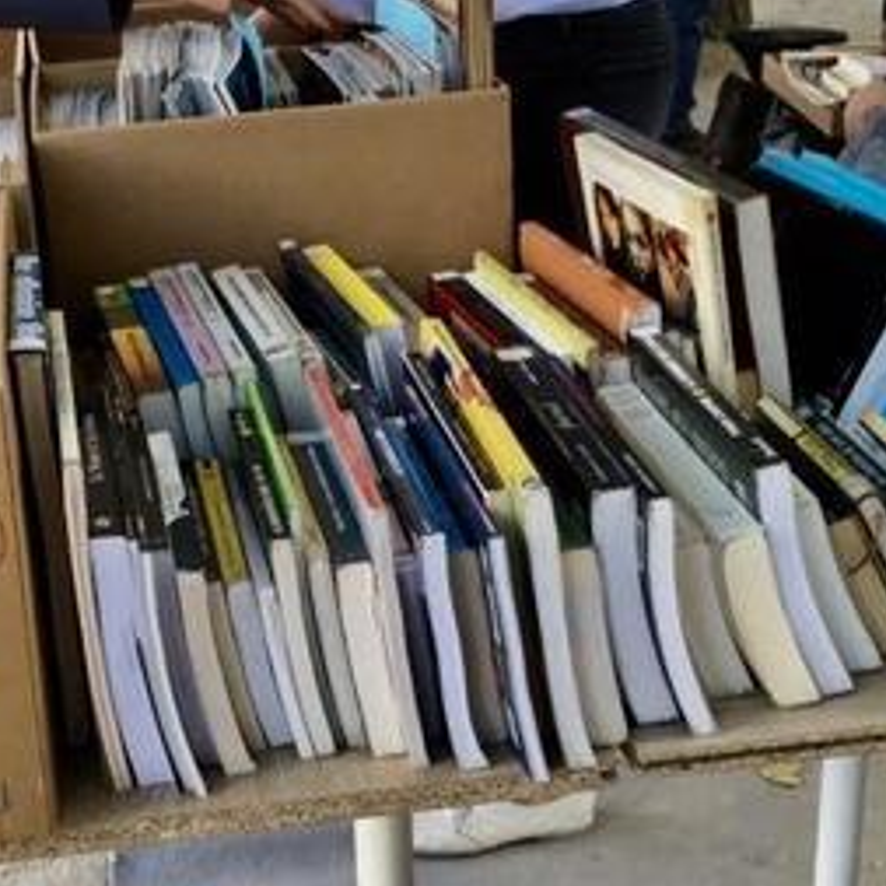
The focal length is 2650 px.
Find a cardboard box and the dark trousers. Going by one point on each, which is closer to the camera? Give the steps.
Cardboard box: at (271, 187), depth ≈ 205.6 cm
Dark trousers: at (579, 78), depth ≈ 261.4 cm
Compare the depths: 205.6 < 261.4
Answer: cardboard box
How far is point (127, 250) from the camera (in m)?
2.062
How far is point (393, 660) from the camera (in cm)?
166.7
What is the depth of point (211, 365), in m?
1.826
